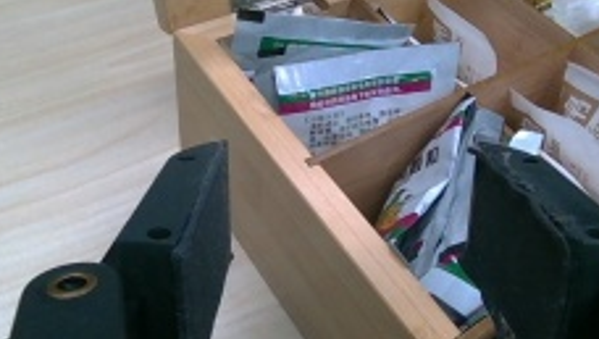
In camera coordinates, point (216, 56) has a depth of 20.8 centimetres.
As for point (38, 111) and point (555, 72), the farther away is point (38, 111).
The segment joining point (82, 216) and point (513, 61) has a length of 20.8 centimetres.
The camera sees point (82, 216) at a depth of 24.7 centimetres.
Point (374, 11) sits 23.8 centimetres from the camera.
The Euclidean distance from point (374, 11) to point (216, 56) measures 7.3 centimetres.
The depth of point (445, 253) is 16.1 centimetres.
